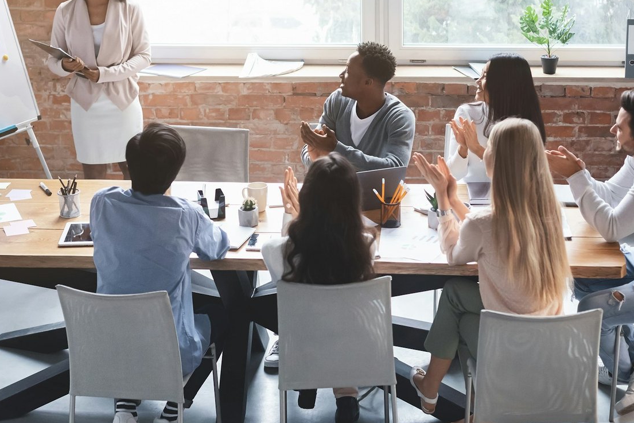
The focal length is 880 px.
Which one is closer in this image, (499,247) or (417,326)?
(499,247)

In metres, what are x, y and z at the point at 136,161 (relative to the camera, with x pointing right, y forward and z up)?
(-0.57, 2.78, 0.16)

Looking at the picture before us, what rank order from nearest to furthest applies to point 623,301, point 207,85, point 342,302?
point 342,302 → point 623,301 → point 207,85

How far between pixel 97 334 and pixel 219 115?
9.58 ft

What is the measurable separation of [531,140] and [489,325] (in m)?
0.59

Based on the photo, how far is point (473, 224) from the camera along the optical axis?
106 inches

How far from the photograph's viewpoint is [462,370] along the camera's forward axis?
321cm

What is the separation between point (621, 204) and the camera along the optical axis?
2.98 metres

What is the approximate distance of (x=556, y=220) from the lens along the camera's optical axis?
8.75ft

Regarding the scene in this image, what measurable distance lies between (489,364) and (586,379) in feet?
0.93

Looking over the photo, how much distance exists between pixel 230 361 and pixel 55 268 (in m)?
0.74

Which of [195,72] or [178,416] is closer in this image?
[178,416]

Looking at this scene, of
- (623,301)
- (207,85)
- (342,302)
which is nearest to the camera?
(342,302)

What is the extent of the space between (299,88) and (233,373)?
2.39 metres

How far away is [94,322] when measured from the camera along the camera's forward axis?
2599 mm

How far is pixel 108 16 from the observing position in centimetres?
465

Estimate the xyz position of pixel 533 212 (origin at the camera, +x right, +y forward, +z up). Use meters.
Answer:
(0.66, 2.64, 0.00)

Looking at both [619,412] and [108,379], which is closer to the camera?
[108,379]

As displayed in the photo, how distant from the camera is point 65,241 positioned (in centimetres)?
312

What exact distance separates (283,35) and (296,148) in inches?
29.0

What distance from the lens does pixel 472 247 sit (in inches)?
107

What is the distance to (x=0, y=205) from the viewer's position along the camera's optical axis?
355cm

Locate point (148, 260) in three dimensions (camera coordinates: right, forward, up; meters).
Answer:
(-0.53, 2.78, -0.15)
